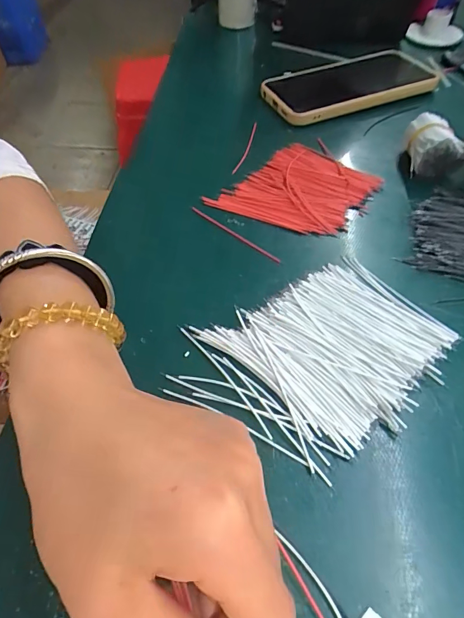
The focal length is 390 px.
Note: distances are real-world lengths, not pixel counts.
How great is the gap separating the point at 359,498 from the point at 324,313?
0.098 meters

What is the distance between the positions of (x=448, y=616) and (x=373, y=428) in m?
0.074

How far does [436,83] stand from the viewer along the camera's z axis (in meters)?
0.401

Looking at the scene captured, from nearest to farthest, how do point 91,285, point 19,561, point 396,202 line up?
point 19,561
point 91,285
point 396,202

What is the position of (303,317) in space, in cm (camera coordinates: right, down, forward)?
(4.2, 0.5, 22.9)

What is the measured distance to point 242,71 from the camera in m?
0.583

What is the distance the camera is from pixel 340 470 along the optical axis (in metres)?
0.184

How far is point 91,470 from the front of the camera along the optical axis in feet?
0.404

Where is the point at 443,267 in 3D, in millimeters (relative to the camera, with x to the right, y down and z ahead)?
(140, -27, 260)

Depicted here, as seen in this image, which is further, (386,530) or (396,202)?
(396,202)

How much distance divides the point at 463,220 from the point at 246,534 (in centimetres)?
26.7

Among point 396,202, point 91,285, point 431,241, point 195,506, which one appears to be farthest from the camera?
point 396,202

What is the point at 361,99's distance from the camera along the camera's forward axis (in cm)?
38.3

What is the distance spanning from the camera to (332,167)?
32.5 centimetres

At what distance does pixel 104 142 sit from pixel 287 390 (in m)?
1.771

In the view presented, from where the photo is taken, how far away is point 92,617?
0.116 meters

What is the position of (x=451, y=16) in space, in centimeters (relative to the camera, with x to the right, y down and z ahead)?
(26.9, -35.8, 48.2)

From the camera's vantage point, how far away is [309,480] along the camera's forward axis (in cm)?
18.2

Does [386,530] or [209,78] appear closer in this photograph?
[386,530]

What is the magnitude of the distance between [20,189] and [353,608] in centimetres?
27.7

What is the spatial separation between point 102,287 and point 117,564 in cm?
13.2

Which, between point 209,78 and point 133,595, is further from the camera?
point 209,78

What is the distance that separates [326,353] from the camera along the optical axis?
0.701 feet
